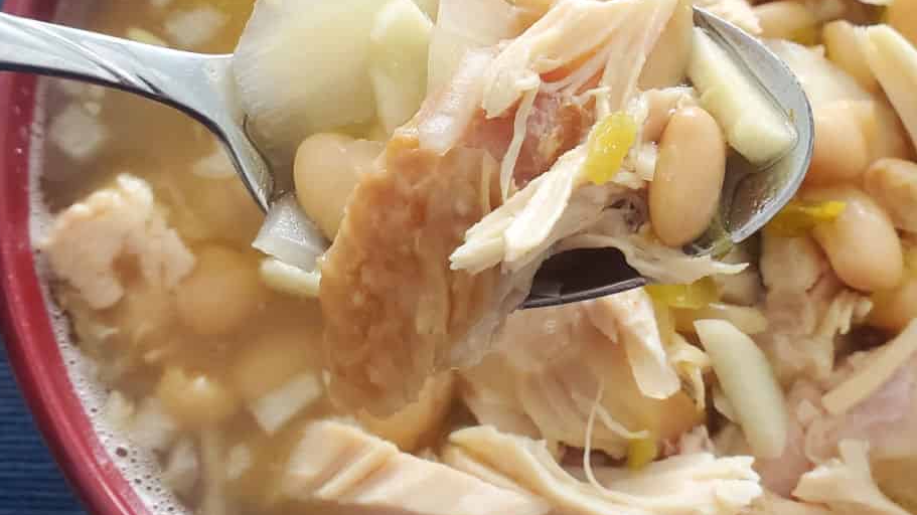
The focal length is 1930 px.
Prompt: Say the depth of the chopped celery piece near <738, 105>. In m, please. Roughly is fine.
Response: Close to 0.22 meters.

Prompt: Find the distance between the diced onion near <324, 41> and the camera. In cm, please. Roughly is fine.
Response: Around 23 centimeters.

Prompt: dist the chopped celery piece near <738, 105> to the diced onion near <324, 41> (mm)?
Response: They're about 50 millimeters apart.

